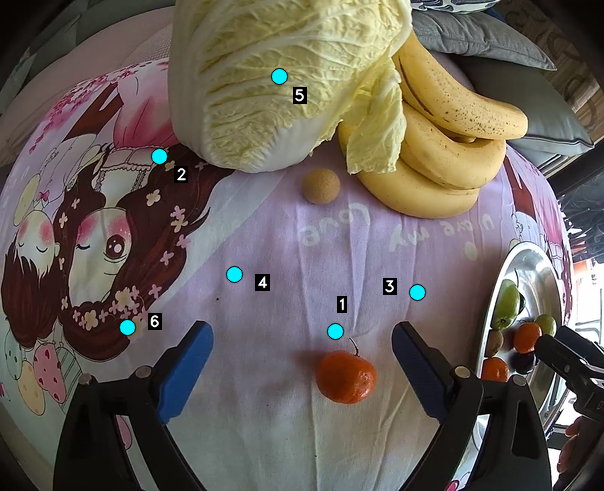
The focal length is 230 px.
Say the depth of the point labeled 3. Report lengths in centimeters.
17.6 cm
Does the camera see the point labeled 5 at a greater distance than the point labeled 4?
no
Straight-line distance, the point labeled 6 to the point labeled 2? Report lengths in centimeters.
16.0 cm
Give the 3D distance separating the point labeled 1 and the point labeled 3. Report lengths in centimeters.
7.7 cm
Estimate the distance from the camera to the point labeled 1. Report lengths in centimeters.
16.4 cm
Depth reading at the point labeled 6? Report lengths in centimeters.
14.6 cm
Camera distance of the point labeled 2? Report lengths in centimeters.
18.0 cm
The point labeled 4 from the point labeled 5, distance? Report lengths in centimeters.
13.4 cm
